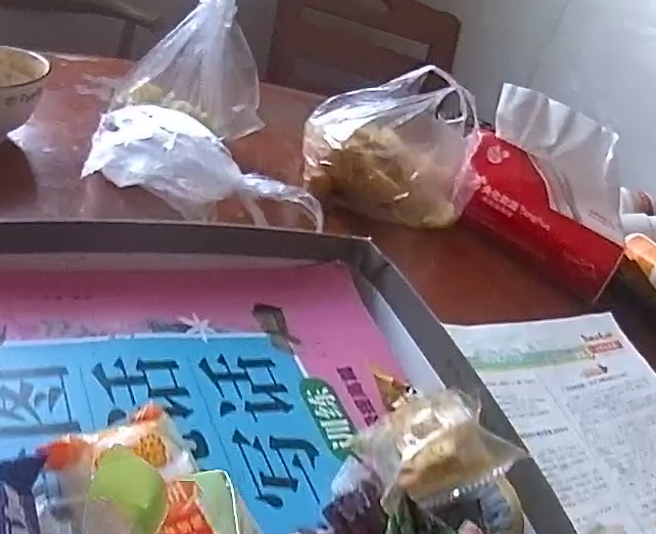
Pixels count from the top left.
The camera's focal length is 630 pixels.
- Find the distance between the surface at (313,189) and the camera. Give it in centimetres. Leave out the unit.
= 50.9
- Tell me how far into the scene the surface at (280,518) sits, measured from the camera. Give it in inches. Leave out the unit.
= 9.1
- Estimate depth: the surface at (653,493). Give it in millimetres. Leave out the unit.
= 371
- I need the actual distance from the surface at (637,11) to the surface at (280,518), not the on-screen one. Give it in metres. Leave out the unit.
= 1.087
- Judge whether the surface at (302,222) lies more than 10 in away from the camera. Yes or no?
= yes
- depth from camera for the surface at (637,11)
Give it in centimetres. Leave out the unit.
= 96.0
